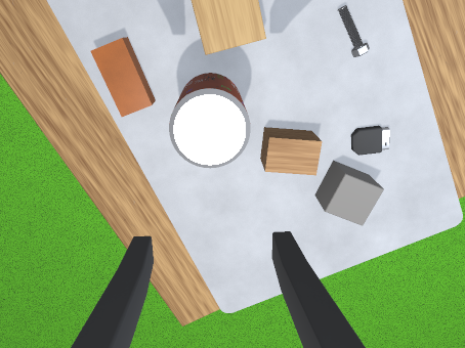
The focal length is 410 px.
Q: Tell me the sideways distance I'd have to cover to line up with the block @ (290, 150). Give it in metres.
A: Best guess: 0.082 metres to the right.
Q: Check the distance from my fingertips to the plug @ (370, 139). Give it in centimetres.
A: The gap is 32.5 centimetres.
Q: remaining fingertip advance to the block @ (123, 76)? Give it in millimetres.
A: The block @ (123, 76) is 260 millimetres ahead.
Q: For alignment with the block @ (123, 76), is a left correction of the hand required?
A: yes
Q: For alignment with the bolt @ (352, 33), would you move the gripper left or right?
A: Right!
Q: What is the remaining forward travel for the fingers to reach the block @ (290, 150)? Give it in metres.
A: Something like 0.239 metres.
